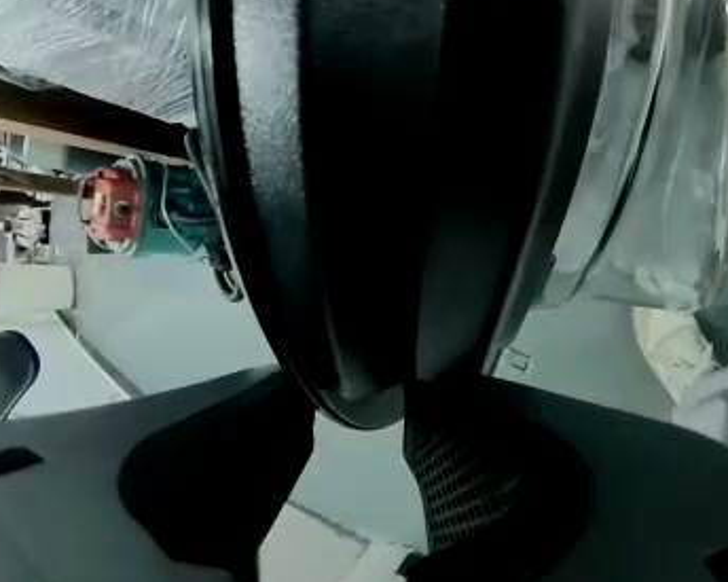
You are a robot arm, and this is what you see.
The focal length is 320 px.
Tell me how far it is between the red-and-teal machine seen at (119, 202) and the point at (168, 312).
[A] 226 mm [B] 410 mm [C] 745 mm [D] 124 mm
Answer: [C]
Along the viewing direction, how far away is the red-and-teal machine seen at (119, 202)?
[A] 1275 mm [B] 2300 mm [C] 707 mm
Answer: [C]
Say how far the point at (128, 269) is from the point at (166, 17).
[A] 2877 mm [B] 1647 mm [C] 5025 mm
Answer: [B]
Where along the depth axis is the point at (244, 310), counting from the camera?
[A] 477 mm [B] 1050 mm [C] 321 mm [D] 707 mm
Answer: [B]
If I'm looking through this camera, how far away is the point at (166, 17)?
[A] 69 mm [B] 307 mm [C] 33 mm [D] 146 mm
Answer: [B]
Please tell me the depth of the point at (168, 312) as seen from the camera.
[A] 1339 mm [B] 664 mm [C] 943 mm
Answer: [A]
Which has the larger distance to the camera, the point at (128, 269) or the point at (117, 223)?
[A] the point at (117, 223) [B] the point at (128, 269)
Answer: [B]
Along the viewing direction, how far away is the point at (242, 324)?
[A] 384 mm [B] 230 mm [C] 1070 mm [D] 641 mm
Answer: [C]
